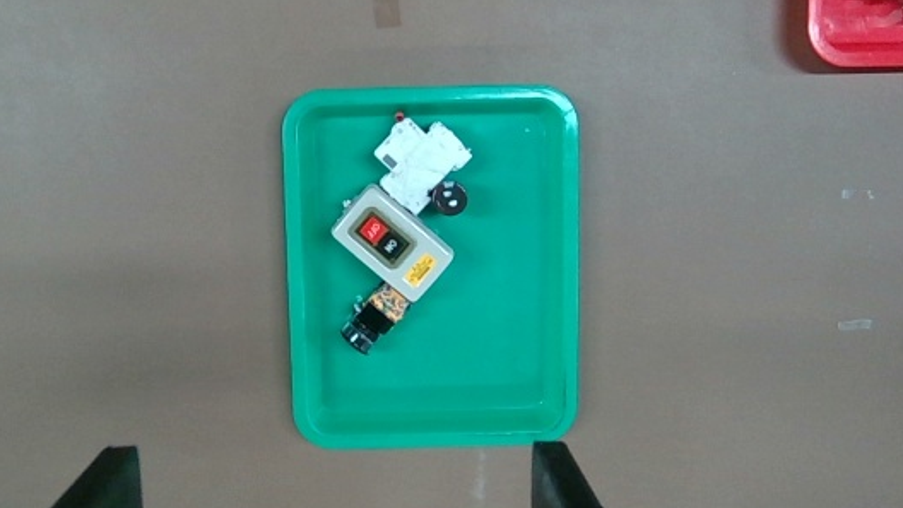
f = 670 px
Suppose two grippers wait at opposite side edges of the image. Which one, left or right, has the longer reach to the red tray @ (861, 28)?
1. right
2. left
Answer:
2
If I add a logo on one half, which half makes it overlap the part of the red tray @ (861, 28), left or right?
1. left
2. right
Answer:
2
